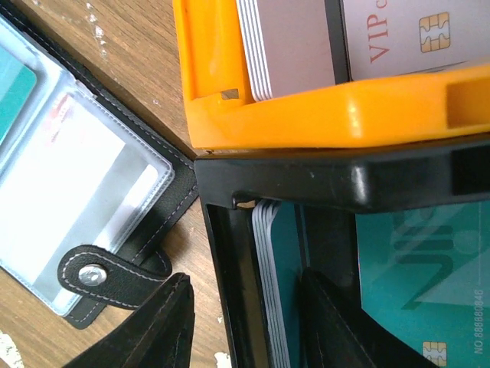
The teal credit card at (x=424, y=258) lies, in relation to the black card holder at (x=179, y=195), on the right side of it in the image.
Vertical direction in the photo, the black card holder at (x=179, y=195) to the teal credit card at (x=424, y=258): down.
